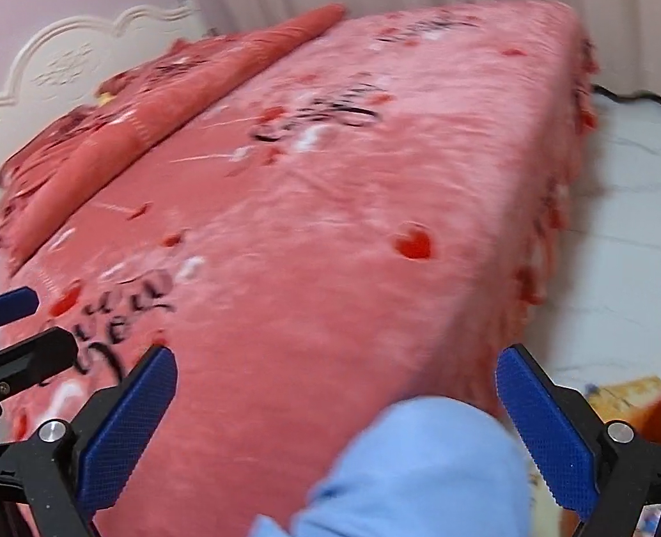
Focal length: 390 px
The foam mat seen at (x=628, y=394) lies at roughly 0.595 m from the camera.
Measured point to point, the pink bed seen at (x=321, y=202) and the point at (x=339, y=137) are 0.184 m apart.
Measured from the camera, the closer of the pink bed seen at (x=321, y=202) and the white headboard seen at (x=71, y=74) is the pink bed.
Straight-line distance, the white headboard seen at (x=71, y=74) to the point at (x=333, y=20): 1.452 m.
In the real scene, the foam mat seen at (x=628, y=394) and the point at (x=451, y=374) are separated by 0.530 m, point to point.
